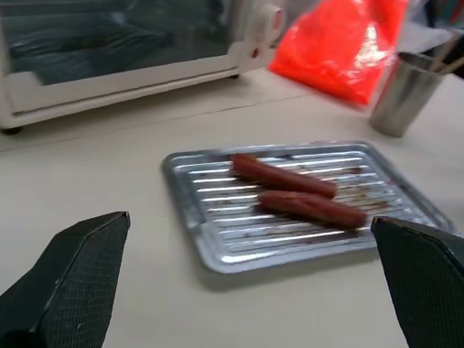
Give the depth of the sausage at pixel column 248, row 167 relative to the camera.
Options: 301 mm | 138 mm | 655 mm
301 mm
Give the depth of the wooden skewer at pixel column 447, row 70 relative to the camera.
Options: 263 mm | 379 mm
379 mm
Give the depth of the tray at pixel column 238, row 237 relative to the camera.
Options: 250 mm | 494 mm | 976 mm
250 mm
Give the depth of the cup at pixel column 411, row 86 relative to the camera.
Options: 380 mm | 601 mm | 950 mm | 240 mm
380 mm
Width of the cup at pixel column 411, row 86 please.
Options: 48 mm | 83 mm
48 mm
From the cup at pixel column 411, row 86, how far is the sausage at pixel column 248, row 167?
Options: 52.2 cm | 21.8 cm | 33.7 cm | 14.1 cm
21.8 cm
